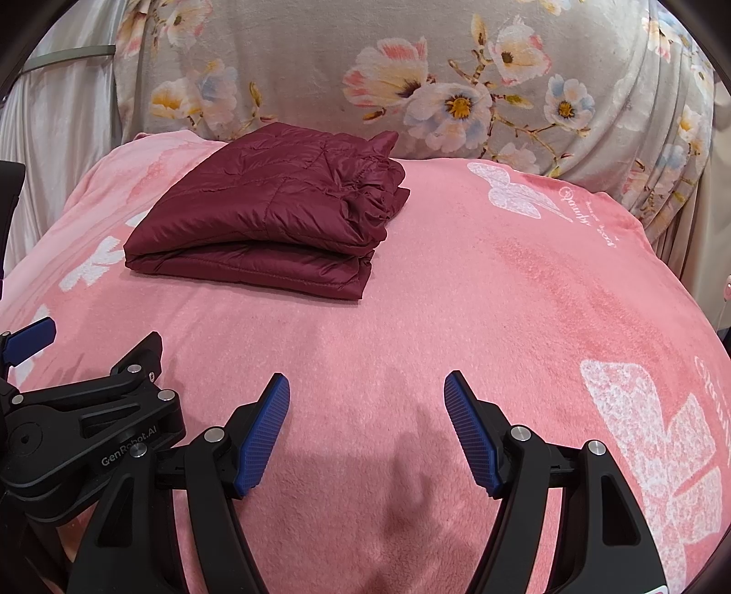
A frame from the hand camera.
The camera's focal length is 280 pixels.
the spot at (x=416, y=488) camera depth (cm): 11.2
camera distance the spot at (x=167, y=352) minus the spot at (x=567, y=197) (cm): -41.8
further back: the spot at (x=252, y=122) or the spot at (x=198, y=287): spot at (x=252, y=122)
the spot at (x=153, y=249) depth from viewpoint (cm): 19.6
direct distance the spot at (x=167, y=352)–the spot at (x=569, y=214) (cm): 76.1
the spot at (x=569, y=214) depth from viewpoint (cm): 51.9
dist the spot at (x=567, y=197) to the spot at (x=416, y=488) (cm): 78.9
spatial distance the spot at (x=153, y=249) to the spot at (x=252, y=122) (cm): 55.6
